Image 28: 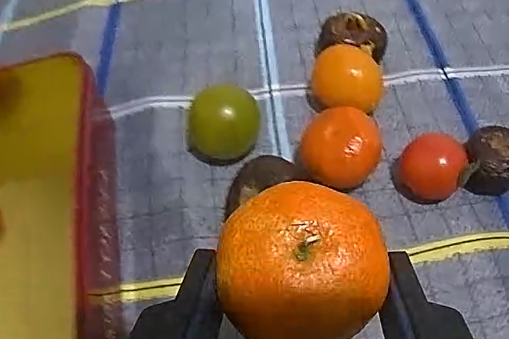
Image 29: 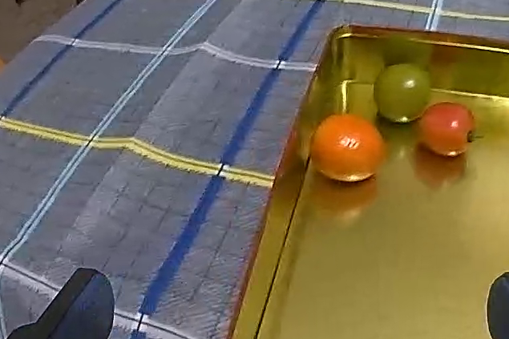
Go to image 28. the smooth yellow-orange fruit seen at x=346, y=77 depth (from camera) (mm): 244
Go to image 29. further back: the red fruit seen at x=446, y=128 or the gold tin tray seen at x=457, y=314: red fruit
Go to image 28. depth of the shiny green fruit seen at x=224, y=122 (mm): 227
